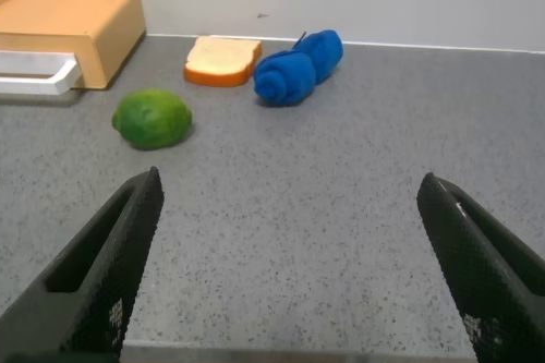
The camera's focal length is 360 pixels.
Which sits closer to the frame's left border: the green lime or the white handle? the white handle
If the white handle were moved to the other side of the green lime, which way would it travel in the picture, left or right? right
After a quarter turn clockwise of the image, which of the green lime or the white handle lies closer to the left edge? the green lime
